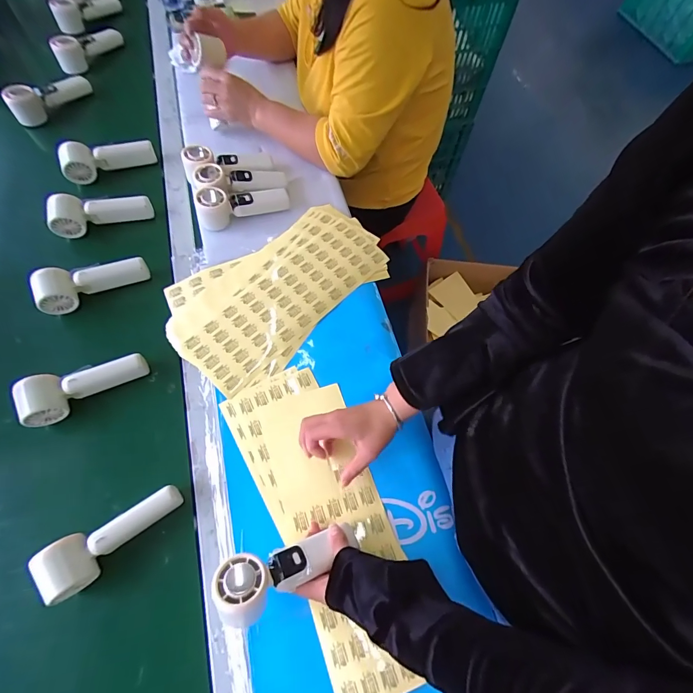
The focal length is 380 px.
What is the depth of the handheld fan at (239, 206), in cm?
68.4
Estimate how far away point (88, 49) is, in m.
0.831
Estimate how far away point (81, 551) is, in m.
0.436
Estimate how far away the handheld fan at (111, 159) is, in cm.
71.6
